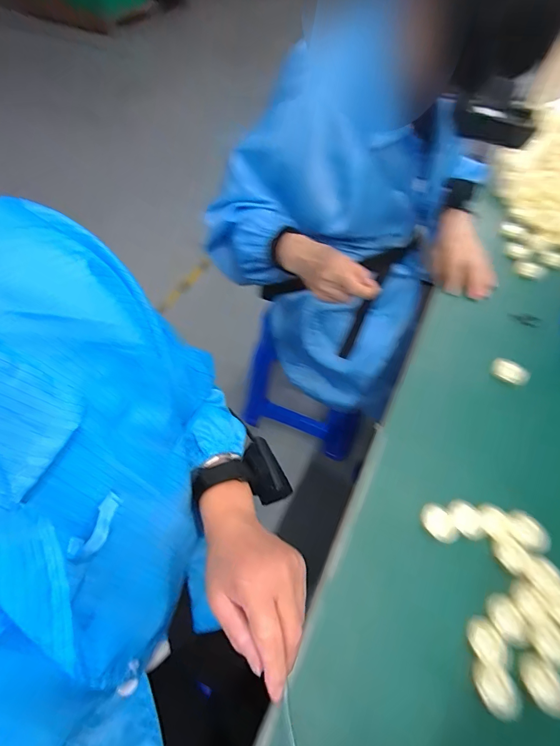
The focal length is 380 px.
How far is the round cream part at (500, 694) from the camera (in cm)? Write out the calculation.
Opposite edges: (480, 660), (510, 721)
Physical size ~ 5.8 cm
Size in pixels = sqrt((510 - 480)**2 + (721 - 660)**2) = 68 px
Depth = focal length * physical size / size in pixels = 380 * 5.8 / 68 = 32.4 cm
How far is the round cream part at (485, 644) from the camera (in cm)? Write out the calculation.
Opposite edges: (472, 619), (507, 665)
Physical size ~ 5.2 cm
Size in pixels = sqrt((507 - 472)**2 + (665 - 619)**2) = 58 px
Depth = focal length * physical size / size in pixels = 380 * 5.2 / 58 = 34.1 cm
